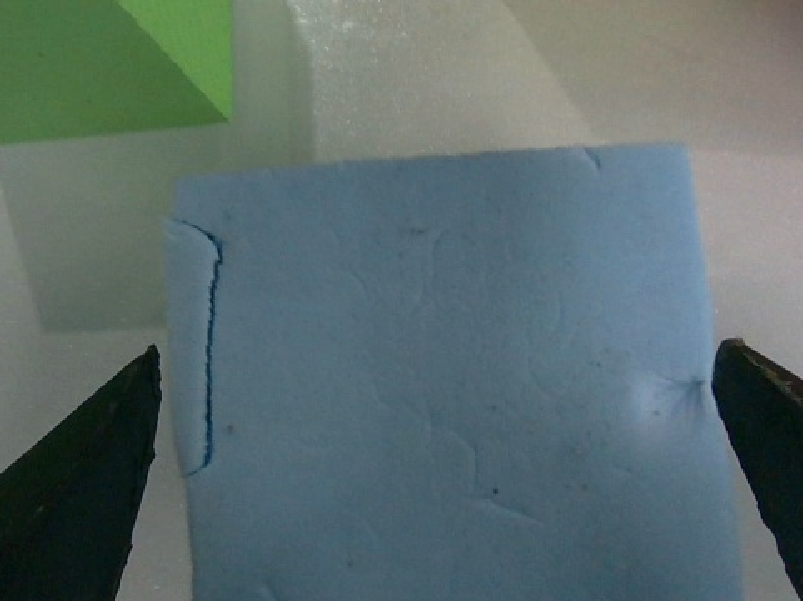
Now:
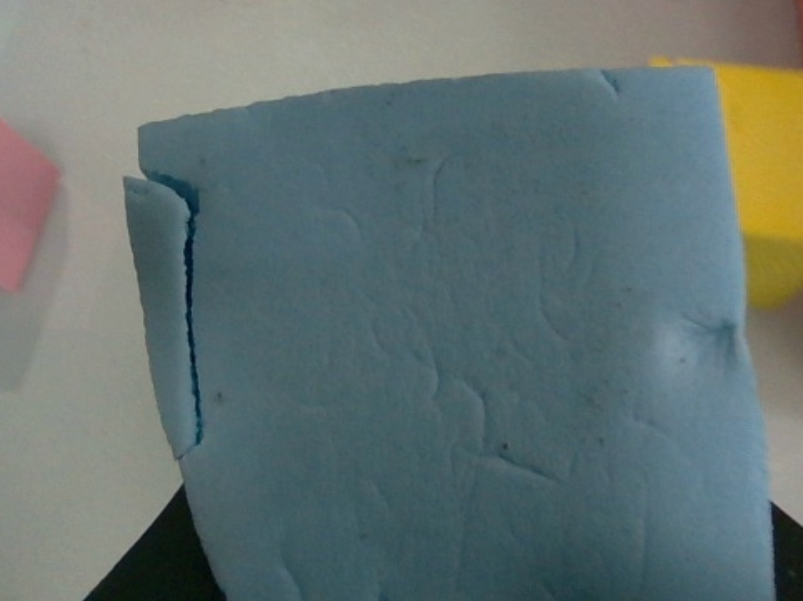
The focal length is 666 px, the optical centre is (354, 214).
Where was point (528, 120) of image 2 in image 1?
moved
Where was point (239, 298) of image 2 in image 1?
moved
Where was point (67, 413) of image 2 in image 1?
out of view
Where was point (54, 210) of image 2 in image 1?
out of view
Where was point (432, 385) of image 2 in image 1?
moved
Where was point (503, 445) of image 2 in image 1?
moved
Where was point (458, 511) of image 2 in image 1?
moved
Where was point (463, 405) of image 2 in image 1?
moved
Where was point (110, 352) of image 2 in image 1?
out of view
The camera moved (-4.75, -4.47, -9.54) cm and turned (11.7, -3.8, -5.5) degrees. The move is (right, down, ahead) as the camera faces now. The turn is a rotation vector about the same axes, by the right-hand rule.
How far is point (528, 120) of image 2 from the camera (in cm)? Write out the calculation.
In image 1: it moved, so can't triangulate
Depth by eye ≈ 6.5 cm
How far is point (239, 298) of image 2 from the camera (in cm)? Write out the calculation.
In image 1: it moved, so can't triangulate
Depth by eye ≈ 6.7 cm
